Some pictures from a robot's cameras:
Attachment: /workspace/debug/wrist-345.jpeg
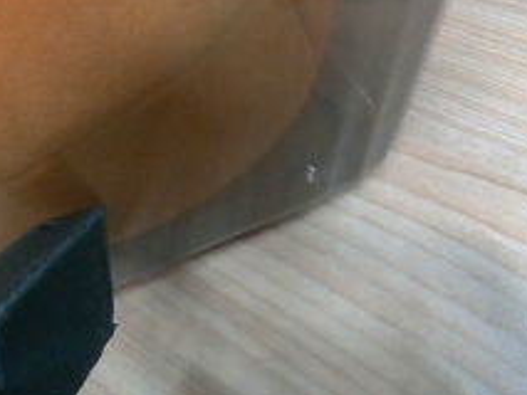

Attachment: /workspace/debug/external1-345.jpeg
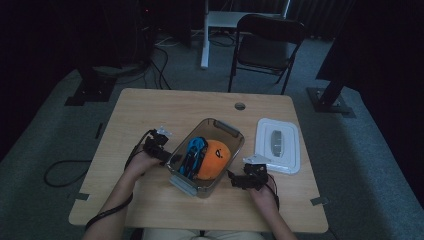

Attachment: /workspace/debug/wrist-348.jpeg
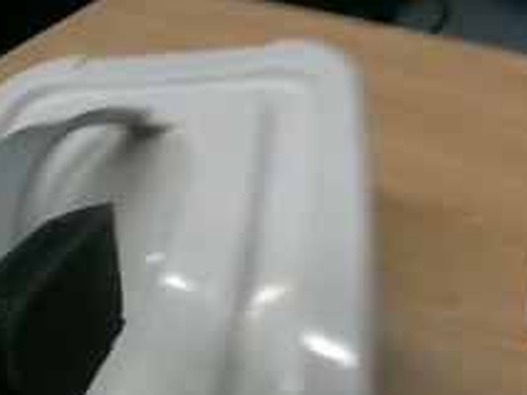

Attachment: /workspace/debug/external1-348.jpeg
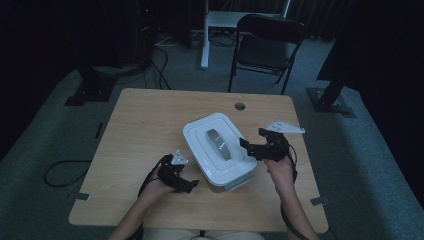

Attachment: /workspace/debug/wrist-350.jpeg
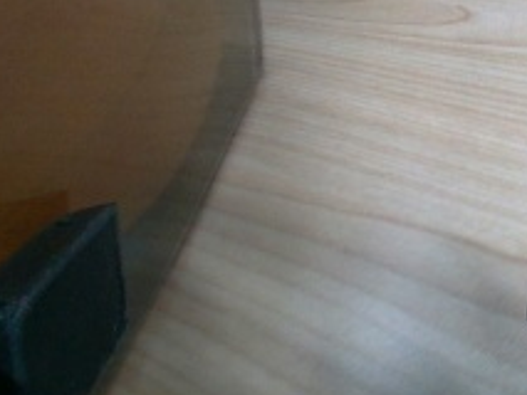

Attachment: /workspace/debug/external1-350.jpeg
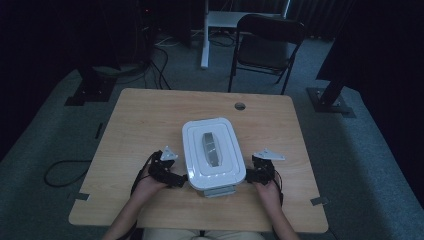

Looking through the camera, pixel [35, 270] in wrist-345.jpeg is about 0.066 metres away.
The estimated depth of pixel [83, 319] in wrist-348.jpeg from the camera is 0.080 metres.
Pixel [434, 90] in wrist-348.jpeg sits 0.422 metres from the camera.
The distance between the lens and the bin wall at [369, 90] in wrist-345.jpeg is 0.168 metres.
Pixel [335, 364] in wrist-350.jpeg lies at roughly 0.125 metres from the camera.
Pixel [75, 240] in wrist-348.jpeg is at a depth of 0.081 metres.
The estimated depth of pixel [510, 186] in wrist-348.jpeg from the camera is 0.338 metres.
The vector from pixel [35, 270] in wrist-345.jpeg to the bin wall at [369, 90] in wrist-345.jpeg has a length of 0.126 metres.
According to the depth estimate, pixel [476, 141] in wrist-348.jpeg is 0.373 metres from the camera.
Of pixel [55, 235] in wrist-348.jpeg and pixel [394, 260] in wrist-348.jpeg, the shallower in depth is pixel [55, 235] in wrist-348.jpeg.
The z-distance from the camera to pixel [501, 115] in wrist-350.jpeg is 0.163 metres.
